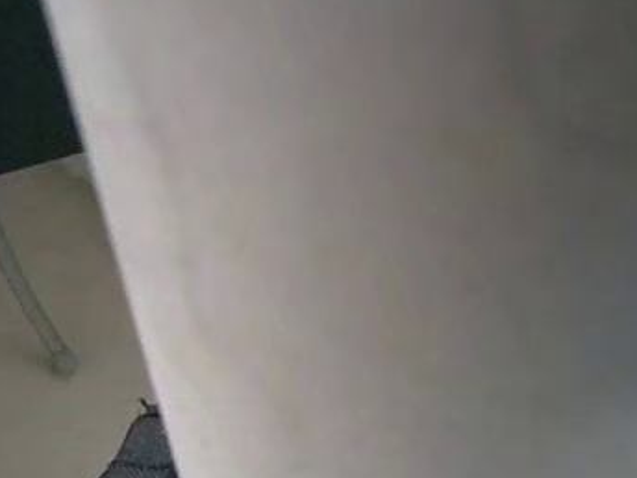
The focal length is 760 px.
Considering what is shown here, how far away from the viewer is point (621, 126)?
0.039 metres

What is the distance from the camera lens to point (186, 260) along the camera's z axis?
0.159ft

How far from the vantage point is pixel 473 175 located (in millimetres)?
41

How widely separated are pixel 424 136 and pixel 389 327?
0.011 meters

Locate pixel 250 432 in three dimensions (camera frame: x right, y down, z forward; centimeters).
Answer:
(-0.5, 1.3, 5.1)

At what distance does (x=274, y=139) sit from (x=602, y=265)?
0.065 feet

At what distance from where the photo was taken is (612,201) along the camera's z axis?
0.040 metres

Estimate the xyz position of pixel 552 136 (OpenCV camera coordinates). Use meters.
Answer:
(0.013, -0.005, 0.040)

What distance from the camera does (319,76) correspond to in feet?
0.136

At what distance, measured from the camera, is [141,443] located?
0.078 m

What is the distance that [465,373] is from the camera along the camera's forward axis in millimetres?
45

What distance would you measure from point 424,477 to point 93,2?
35 mm

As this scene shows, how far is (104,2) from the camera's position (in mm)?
45

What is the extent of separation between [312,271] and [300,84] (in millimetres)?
11

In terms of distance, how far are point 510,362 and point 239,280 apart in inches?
0.67

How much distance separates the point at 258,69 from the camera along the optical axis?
1.67 inches

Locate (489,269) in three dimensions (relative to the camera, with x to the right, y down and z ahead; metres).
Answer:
(0.010, 0.002, 0.042)
